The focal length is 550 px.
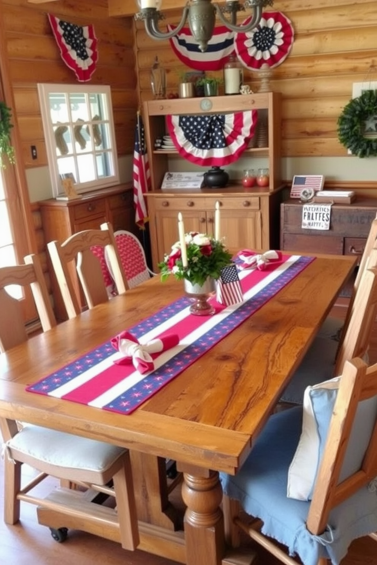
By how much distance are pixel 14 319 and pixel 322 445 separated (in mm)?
1270

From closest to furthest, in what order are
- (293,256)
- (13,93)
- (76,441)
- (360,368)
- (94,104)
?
(360,368) → (76,441) → (293,256) → (13,93) → (94,104)

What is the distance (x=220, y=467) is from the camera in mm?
1315

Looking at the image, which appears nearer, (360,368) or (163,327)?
(360,368)

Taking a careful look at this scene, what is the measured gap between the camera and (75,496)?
2.03 metres

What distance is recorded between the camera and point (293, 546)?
1447mm

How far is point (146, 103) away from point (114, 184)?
2.50 feet

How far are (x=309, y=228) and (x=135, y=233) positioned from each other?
1.60 m

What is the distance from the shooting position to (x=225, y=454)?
1304 mm

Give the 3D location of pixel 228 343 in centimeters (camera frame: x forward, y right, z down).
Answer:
(191, 14, 21)

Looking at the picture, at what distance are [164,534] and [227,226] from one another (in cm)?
295

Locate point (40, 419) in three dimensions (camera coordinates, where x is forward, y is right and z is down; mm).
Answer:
(1554, -420, 390)

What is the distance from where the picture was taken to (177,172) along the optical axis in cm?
503

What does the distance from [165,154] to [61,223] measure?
4.81 ft

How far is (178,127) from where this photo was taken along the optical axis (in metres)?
4.61

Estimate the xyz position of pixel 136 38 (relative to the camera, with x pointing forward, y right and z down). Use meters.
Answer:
(4.87, -0.47, -2.18)

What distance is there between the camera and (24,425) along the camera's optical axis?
1980 millimetres

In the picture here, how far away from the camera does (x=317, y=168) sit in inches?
181

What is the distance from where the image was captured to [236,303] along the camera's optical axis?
226 cm

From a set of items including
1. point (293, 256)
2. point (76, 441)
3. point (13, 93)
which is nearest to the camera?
point (76, 441)

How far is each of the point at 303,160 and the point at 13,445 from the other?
356 centimetres

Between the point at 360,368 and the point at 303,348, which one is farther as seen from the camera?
the point at 303,348

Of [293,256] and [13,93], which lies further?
[13,93]
